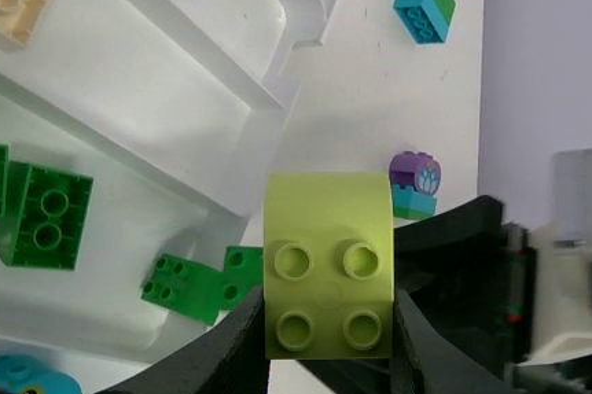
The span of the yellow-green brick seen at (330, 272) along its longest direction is 1.8 in.
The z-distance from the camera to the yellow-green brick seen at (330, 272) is 5.0 in.
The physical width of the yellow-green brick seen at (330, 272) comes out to 1.2 in.
